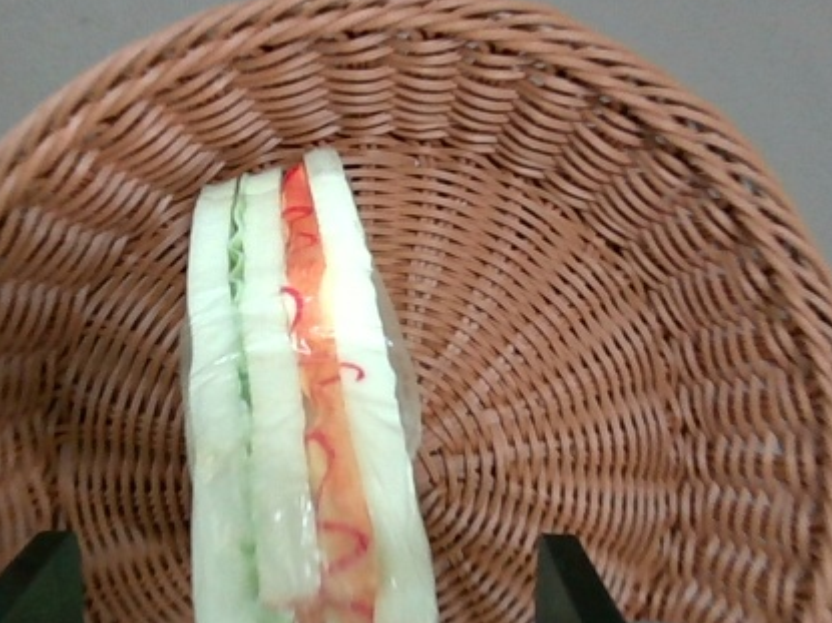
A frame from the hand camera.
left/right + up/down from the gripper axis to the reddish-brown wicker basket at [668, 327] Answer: 11.6 cm right / 2.4 cm up
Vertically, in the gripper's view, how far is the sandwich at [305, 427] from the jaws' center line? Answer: 2.1 cm up
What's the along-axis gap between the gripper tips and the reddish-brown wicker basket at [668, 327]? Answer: 11.1 cm
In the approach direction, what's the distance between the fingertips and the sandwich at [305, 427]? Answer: 1.6 cm
